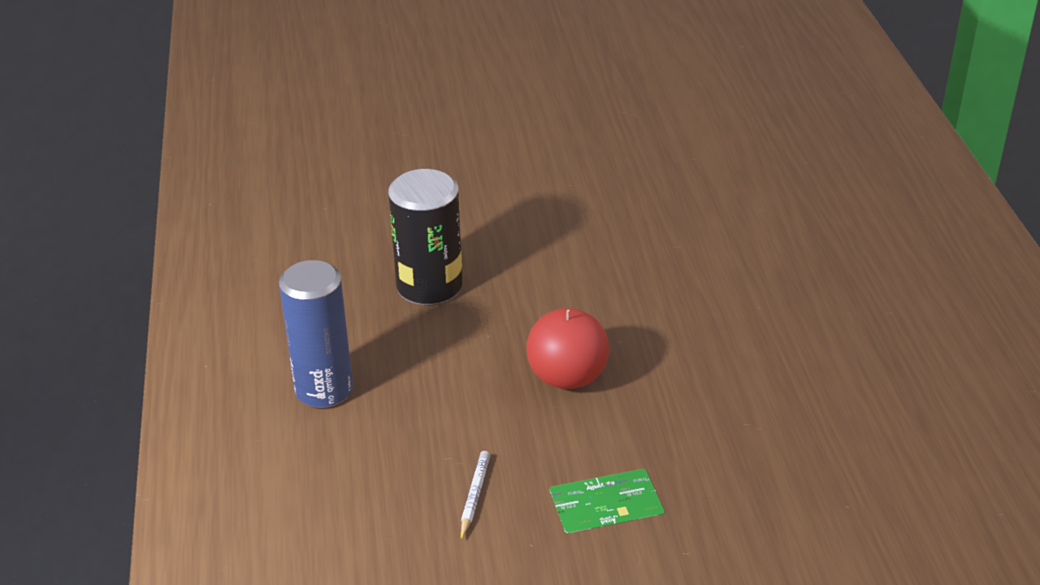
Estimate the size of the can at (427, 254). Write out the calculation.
Actual size: about 13.4 cm
Endpoints: (421, 169), (431, 305)
Apparent size = sqrt((431 - 421)^2 + (305 - 169)^2) = 136 px
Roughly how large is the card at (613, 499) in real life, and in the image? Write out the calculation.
Actual size: about 8.5 cm
Endpoints: (557, 510), (655, 491)
Apparent size = sqrt((655 - 557)^2 + (510 - 491)^2) = 100 px
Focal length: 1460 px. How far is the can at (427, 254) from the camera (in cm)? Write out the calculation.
Depth = focal length * actual size / apparent size = 1460 * 13.4 / 136 = 143.9 cm
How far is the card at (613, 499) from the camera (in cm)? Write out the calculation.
Depth = focal length * actual size / apparent size = 1460 * 8.5 / 100 = 124.1 cm
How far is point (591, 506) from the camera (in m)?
1.222
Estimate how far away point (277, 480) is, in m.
1.251
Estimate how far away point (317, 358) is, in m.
1.279
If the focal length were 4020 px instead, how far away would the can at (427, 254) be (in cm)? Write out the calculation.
Depth = focal length * actual size / apparent size = 4020 * 13.4 / 136 = 396.1 cm
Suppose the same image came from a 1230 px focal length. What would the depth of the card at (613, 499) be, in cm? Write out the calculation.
Depth = focal length * actual size / apparent size = 1230 * 8.5 / 100 = 104.5 cm
